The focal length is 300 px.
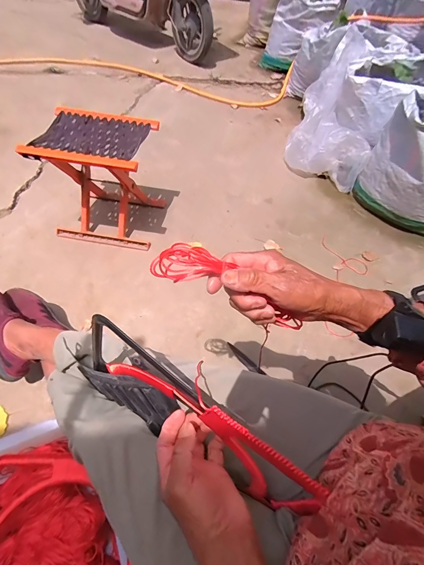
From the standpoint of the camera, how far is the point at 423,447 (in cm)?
25.0

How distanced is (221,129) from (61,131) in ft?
3.276

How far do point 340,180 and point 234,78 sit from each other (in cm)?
120.8

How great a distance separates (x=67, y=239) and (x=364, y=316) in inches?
39.13

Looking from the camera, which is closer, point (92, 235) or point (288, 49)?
point (92, 235)

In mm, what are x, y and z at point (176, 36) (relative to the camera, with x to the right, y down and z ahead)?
(-256, -1776, 2151)

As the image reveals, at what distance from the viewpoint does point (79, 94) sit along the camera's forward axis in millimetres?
1743

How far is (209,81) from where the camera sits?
6.592 ft

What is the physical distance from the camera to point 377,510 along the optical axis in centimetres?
26.5

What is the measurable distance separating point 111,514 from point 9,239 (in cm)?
96.5

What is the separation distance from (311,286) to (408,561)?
21.7cm

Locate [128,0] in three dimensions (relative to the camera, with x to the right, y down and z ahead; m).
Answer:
(-0.583, -1.973, 2.087)

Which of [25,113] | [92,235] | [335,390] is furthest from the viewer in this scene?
[25,113]

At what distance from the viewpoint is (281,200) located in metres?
1.277

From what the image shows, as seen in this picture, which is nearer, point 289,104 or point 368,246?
point 368,246

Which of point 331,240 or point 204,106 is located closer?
point 331,240

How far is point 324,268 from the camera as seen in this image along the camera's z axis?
1059mm

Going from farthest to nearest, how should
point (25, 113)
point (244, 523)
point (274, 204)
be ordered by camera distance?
point (25, 113) > point (274, 204) > point (244, 523)

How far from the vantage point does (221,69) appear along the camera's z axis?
2.071 meters

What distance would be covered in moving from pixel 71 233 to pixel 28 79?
1324 millimetres

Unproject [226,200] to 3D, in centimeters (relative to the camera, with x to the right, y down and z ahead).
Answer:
(6.2, -33.6, 122.6)

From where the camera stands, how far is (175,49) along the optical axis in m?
2.230

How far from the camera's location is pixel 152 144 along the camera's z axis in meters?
1.417
